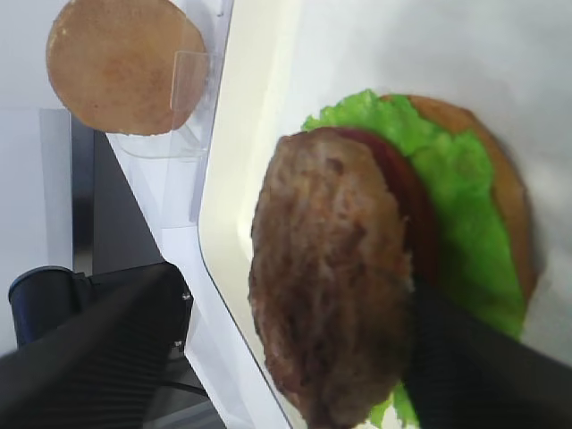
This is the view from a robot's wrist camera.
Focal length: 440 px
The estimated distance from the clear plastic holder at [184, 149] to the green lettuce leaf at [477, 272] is 25 cm.
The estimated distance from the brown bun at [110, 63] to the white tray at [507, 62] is 23 cm.
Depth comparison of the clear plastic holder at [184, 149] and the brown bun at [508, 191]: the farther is the clear plastic holder.
